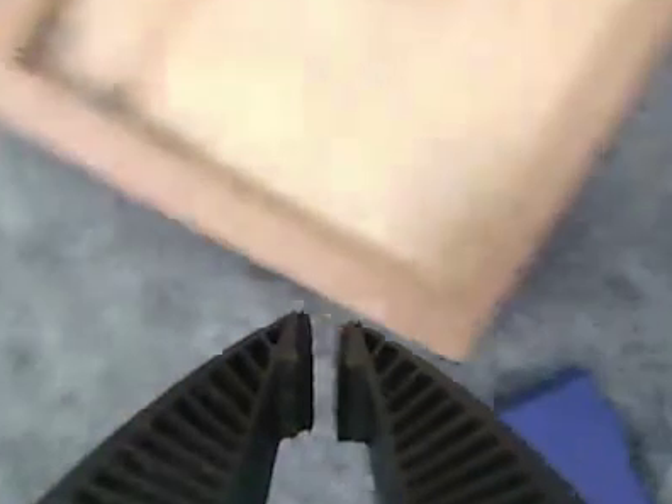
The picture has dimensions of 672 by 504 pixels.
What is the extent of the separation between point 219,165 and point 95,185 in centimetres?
2.7

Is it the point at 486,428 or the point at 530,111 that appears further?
the point at 530,111

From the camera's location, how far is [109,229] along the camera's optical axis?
0.168 metres

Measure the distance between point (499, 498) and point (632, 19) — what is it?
104mm

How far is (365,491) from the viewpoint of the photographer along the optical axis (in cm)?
18.2

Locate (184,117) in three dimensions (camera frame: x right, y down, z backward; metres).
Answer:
(-0.032, -0.028, -0.163)

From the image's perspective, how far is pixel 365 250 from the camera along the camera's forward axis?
0.167 m

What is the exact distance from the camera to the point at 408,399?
114 millimetres

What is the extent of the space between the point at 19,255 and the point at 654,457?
15.1 cm

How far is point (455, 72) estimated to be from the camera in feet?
0.530

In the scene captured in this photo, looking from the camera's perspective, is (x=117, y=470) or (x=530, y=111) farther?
(x=530, y=111)

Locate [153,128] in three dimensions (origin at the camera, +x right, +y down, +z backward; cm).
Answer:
(-3.9, -2.6, -16.3)

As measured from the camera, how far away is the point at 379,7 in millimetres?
159

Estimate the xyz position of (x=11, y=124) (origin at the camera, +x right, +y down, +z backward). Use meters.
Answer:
(-0.069, -0.027, -0.164)

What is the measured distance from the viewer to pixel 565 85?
16.0 centimetres

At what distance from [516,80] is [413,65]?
22 mm

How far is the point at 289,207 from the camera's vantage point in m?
0.166

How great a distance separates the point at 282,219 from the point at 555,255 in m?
0.062

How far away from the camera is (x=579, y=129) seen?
0.156 meters

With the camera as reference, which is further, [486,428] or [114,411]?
[114,411]

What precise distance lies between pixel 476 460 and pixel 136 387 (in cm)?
9.9
